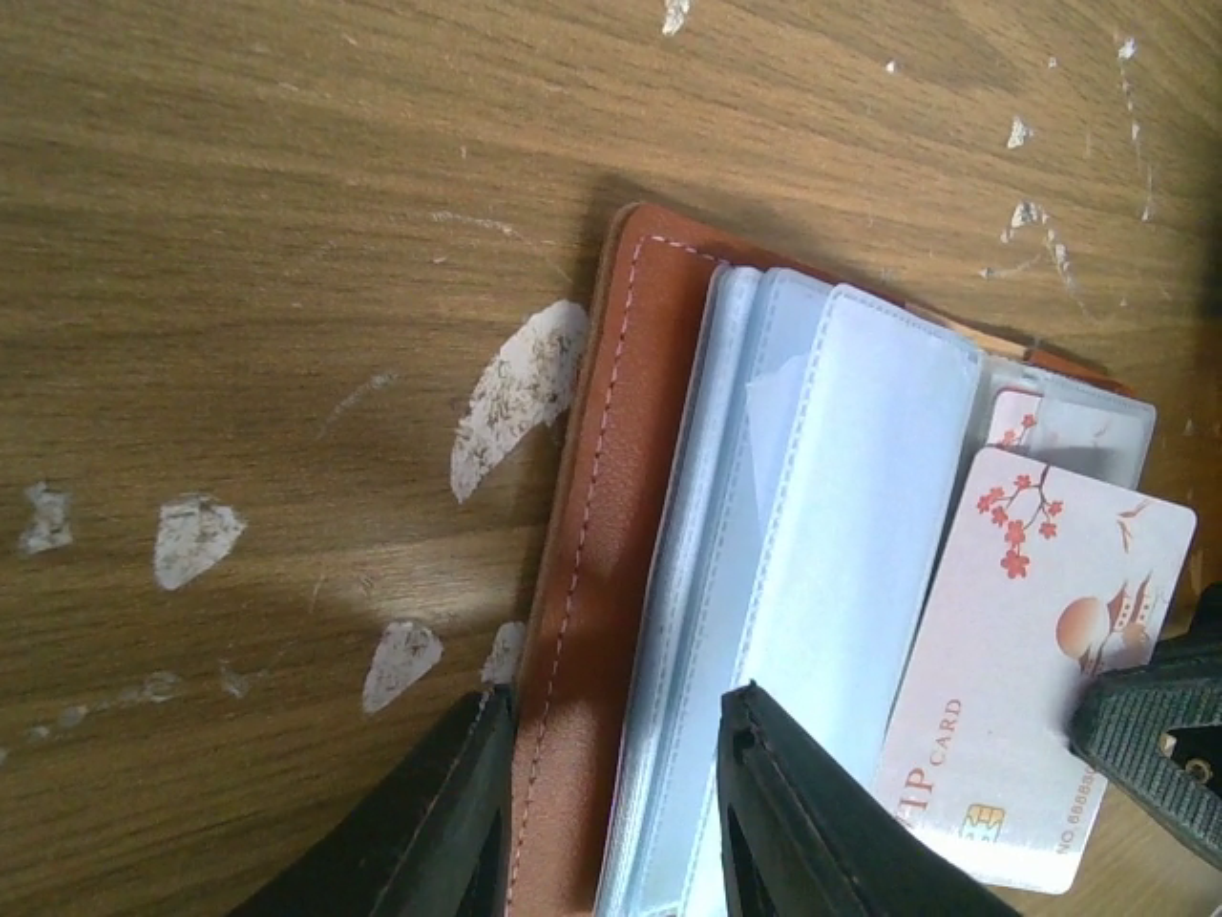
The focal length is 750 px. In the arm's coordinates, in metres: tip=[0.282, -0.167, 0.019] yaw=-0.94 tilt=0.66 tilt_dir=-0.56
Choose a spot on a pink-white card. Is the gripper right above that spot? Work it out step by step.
Pink-white card: at (1058, 572)
Spot straight below the gripper: (595, 720)
Offset right in the picture ≈ 0.101 m
Offset up in the picture ≈ 0.001 m
Picture right, in the arm's axes = (cos(yaw), sin(yaw)) = (cos(-0.94), sin(-0.94)) = (0.590, -0.808)
Picture up, in the arm's axes = (-sin(yaw), cos(yaw)) = (0.808, 0.590)
Move = offset right * picture right + offset up * picture up = 0.101 * (0.590, -0.808) + 0.001 * (0.808, 0.590) = (0.060, -0.081) m
New position = tip + move = (0.282, -0.167) + (0.060, -0.081) = (0.342, -0.248) m
Distance to move = sqrt(0.060^2 + (-0.081)^2) = 0.101 m
Lined up (within 0.02 m)? 0.101 >= 0.02, so no
